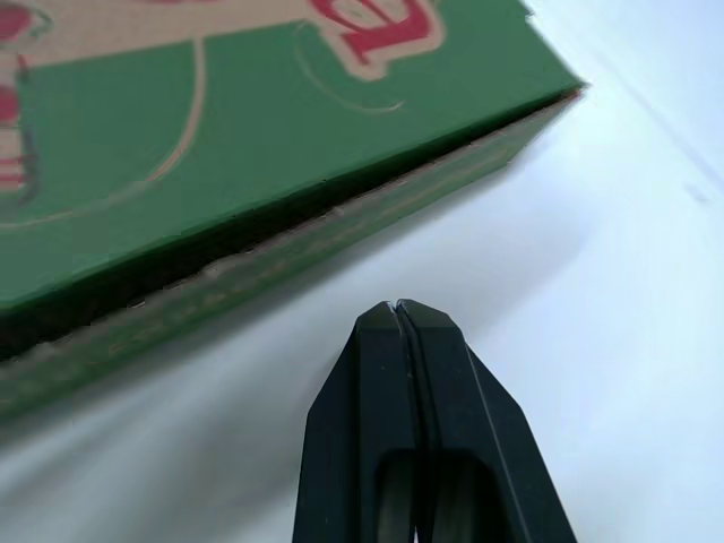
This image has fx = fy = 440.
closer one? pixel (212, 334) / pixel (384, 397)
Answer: pixel (384, 397)
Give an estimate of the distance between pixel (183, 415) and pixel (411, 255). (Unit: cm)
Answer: 7.9
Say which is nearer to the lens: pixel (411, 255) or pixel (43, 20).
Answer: pixel (43, 20)
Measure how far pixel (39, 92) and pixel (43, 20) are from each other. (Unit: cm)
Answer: 1.7
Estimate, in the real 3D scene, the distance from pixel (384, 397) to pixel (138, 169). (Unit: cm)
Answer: 5.7
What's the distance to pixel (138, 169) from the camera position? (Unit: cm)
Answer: 7.7
